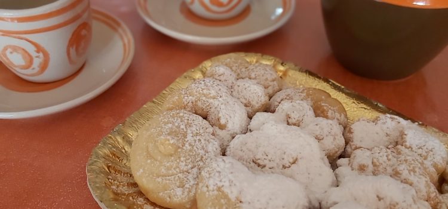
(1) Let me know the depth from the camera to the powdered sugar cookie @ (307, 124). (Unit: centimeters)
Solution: 31.5 cm
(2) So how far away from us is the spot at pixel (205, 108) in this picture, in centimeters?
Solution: 32.4 cm
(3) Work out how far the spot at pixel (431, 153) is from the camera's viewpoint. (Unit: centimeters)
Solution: 29.6 cm
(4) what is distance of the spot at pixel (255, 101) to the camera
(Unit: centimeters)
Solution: 32.9 cm
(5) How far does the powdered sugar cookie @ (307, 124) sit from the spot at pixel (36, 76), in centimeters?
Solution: 16.4 cm
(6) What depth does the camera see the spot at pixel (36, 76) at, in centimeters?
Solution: 37.2 cm
